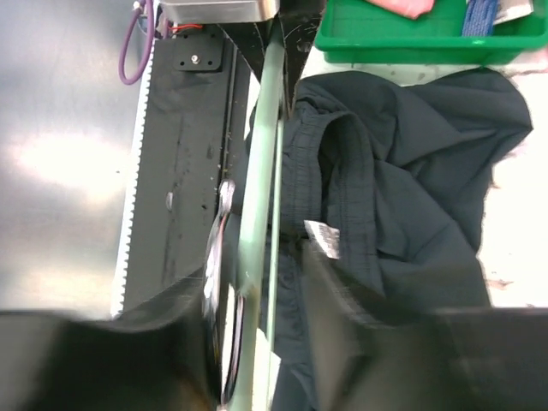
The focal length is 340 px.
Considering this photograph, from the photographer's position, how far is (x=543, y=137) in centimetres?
37.7

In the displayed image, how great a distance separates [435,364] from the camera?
0.04 meters

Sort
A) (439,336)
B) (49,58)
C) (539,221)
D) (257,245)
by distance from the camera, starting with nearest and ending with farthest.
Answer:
(439,336) → (257,245) → (539,221) → (49,58)

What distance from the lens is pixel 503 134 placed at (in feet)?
1.21

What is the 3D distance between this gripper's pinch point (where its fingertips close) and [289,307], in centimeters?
22.9

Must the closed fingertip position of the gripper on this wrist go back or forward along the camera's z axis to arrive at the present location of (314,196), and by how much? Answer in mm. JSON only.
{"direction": "forward", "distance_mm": 232}

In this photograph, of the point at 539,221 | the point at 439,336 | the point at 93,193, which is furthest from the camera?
the point at 93,193

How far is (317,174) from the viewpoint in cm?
37.0

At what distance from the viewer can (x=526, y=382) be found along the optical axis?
0.03 m

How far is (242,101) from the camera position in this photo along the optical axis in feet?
1.47

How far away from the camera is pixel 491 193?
1.242ft

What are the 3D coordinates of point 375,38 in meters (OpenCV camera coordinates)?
(0.112, -0.182, 0.362)

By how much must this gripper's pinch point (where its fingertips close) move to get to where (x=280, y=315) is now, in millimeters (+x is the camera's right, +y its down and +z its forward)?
(10, 95, 205)

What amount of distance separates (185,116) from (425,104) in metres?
0.30

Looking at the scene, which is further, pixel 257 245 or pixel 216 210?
pixel 216 210

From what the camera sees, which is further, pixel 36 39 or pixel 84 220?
pixel 36 39

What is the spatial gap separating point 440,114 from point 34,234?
1.809 ft

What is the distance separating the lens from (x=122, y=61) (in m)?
0.48

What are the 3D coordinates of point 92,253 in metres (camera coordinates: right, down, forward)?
(-0.243, 0.063, 0.450)

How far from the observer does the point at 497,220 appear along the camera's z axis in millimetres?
374

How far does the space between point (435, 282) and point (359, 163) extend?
148mm

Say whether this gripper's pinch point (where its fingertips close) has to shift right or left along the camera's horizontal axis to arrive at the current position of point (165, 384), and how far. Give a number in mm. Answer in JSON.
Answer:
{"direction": "left", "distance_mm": 17}

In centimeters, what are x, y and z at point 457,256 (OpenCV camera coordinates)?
(18.5, 5.0, 33.1)

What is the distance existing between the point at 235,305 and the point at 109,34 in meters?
0.52

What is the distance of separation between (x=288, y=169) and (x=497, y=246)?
0.25 meters

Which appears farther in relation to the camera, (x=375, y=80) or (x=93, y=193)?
(x=93, y=193)

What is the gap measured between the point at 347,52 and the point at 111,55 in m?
0.34
